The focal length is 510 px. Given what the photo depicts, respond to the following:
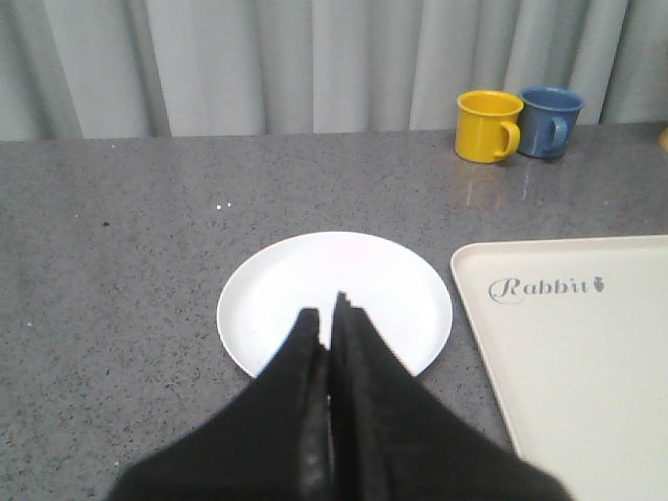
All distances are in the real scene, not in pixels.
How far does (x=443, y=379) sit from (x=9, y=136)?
66.1cm

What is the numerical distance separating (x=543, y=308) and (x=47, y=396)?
0.378 meters

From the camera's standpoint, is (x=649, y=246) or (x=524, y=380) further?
(x=649, y=246)

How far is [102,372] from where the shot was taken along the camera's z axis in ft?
1.245

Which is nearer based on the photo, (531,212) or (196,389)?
(196,389)

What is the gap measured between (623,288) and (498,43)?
1.210ft

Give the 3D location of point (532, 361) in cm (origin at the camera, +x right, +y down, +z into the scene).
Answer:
(14.3, 9.7, 37.3)

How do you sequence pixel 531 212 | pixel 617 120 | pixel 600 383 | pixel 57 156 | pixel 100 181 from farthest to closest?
pixel 617 120 > pixel 57 156 > pixel 100 181 > pixel 531 212 > pixel 600 383

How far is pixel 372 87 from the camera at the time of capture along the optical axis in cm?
68.4

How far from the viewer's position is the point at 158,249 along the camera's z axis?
0.498m

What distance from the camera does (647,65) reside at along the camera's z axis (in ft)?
2.219

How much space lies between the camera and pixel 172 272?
0.470 metres

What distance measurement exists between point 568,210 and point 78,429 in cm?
48.1

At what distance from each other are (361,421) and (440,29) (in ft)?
2.094

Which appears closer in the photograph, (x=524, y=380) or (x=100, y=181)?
(x=524, y=380)

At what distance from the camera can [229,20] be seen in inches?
24.41

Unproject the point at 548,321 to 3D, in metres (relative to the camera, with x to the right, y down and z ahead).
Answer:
(0.168, 0.074, 0.404)

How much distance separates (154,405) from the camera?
355mm

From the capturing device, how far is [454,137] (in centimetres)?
68.4

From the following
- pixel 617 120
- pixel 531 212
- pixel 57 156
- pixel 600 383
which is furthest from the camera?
pixel 617 120

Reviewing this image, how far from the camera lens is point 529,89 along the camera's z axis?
0.642 m

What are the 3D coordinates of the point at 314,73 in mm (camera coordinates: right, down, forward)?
(-26, -198, 661)

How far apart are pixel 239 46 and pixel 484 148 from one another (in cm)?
32.5
